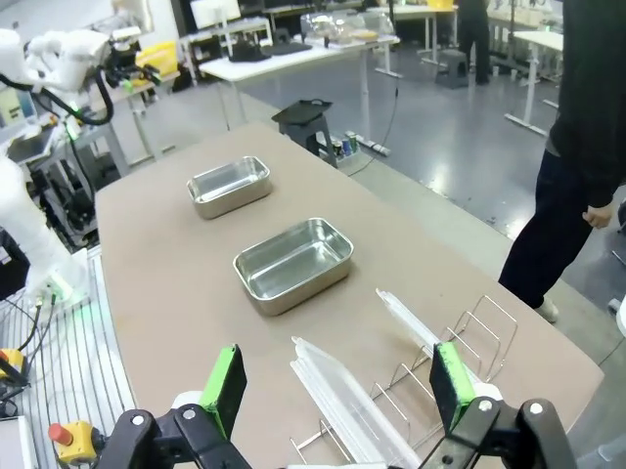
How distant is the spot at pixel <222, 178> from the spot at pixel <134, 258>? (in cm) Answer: 29.8 cm
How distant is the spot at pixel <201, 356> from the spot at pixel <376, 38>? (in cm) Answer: 195.1 cm
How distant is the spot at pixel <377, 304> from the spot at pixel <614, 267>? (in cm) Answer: 186.9 cm
